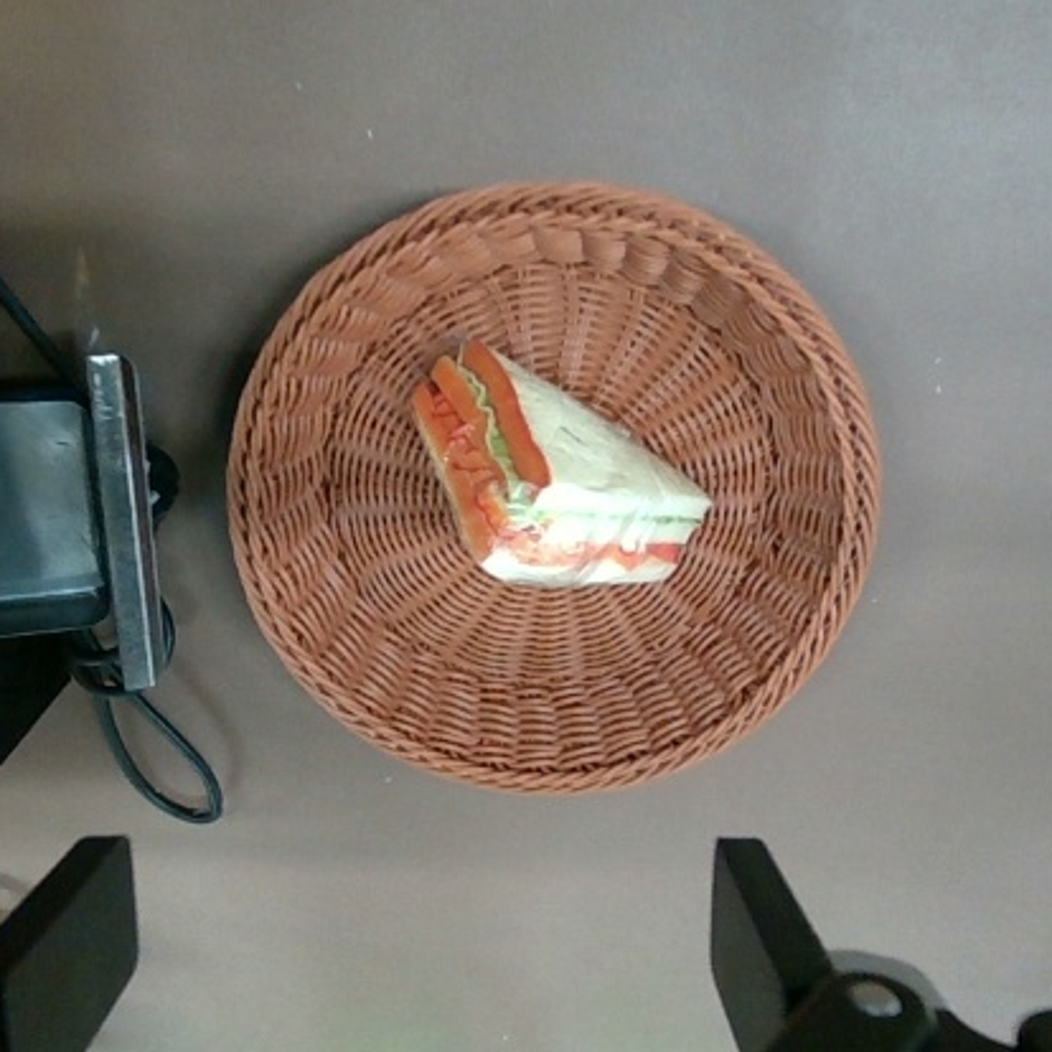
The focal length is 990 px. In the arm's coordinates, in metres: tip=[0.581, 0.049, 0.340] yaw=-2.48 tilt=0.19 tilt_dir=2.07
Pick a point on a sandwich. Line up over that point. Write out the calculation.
Sandwich: at (550, 481)
Where the gripper would land: (487, 462)
Error right in the picture ≈ 0.024 m
Error up in the picture ≈ 0.002 m
Picture right, in the arm's axes = (cos(yaw), sin(yaw)) = (cos(-2.48), sin(-2.48)) = (-0.789, -0.614)
Picture up, in the arm's axes = (-sin(yaw), cos(yaw)) = (0.614, -0.789)
Move = error right × picture right + error up × picture up = 0.024 × (-0.789, -0.614) + 0.002 × (0.614, -0.789) = (-0.018, -0.016) m
Target = tip + move = (0.581, 0.049) + (-0.018, -0.016) = (0.563, 0.033) m
Distance to move = √((-0.018)² + (-0.016)²) = 0.024 m
Lined up already (within 0.02 m)? 0.024 ≥ 0.02, so no
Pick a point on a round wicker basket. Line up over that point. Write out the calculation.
Round wicker basket: at (351, 346)
Where the gripper would land: (487, 462)
Error right in the picture ≈ -0.064 m
Error up in the picture ≈ 0.032 m
Picture right, in the arm's axes = (cos(yaw), sin(yaw)) = (cos(-2.48), sin(-2.48)) = (-0.789, -0.614)
Picture up, in the arm's axes = (-sin(yaw), cos(yaw)) = (0.614, -0.789)
Move = error right × picture right + error up × picture up = -0.064 × (-0.789, -0.614) + 0.032 × (0.614, -0.789) = (0.070, 0.014) m
Target = tip + move = (0.581, 0.049) + (0.070, 0.014) = (0.651, 0.063) m
Distance to move = √(0.070² + 0.014²) = 0.071 m
Lined up already (within 0.02 m)? 0.071 ≥ 0.02, so no
